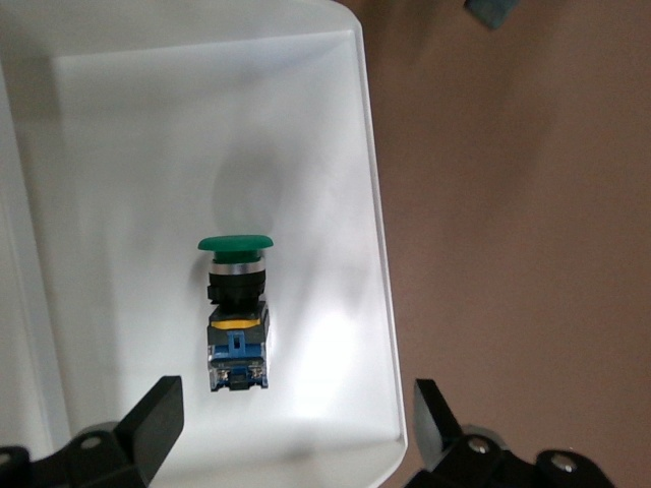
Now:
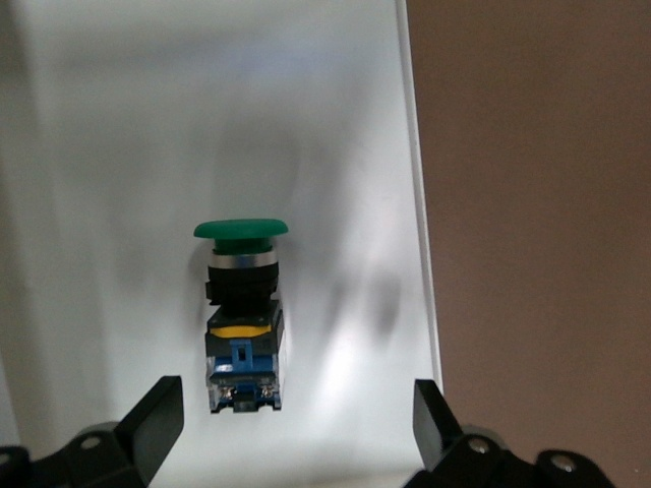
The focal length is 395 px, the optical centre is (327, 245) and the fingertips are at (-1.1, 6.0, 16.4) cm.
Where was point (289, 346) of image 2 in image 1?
[274, 335]
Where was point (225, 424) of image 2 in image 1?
[222, 401]
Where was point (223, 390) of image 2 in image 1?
[221, 373]
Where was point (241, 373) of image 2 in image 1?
[236, 358]
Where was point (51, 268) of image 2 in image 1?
[73, 274]
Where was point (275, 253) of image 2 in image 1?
[263, 262]
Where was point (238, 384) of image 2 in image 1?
[233, 368]
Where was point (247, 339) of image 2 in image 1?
[241, 330]
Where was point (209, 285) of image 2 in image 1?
[210, 288]
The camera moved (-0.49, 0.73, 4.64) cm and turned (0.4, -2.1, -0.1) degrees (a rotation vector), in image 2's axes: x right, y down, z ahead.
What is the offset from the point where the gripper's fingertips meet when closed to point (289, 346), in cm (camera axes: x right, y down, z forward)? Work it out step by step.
Same point in image 1: (274, 335)
Lens distortion: small
With the camera's turn undone = (274, 335) rotated by (-0.4, 2.1, 0.1) degrees = (288, 337)
Parallax in y = 337 - 346 = -9 px, too small to triangulate
Depth by eye: about 21.0 cm
Right of the camera = (x - centre x) * depth / focal length = (289 - 327) * 21.0 / 395 = -2.0 cm
Down from the camera = (y - centre y) * depth / focal length = (346 - 245) * 21.0 / 395 = 5.4 cm
Offset = (right, down, depth) - fingertips = (-2.0, 5.4, 21.0) - (-1.1, 6.0, 16.4) = (-0.9, -0.6, 4.6) cm
Between the fingers? no
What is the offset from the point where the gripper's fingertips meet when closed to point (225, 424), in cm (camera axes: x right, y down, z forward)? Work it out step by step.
Same point in image 1: (222, 401)
Lens distortion: small
With the camera's turn undone = (222, 401) rotated by (-0.4, 2.1, 0.1) degrees = (237, 403)
Parallax in y = 403 - 424 = -21 px
Pixels from centre = 403 - 245 = 158 px
Depth = (focal length * move down - pixels from centre * move ahead) / parallax = (395 * 0.73 - 158 * 4.64) / (-21) = (288.35 - 733.12) / (-21) = -444.77 / (-21) = 21.2 cm
Right of the camera: about -5.6 cm
Down from the camera: about 9.7 cm
Offset = (right, down, depth) - fingertips = (-5.6, 9.7, 21.2) - (-1.1, 6.0, 16.4) = (-4.5, 3.7, 4.8) cm
Between the fingers? no
